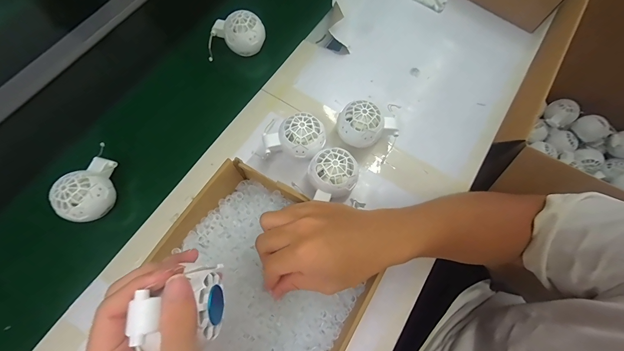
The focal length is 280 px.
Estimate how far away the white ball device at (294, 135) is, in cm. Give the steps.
Opposite edges: (262, 136), (326, 136)
Physical span: about 8.5 cm
Span in pixels = 326 - 262 = 64 px
Distance = focal length * physical span / span in pixels = 280 * 8.5 / 64 = 37.2 cm
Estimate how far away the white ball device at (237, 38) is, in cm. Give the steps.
Opposite edges: (209, 35), (265, 35)
Physical span: about 8.8 cm
Span in pixels = 265 - 209 = 56 px
Distance = focal length * physical span / span in pixels = 280 * 8.8 / 56 = 44.0 cm
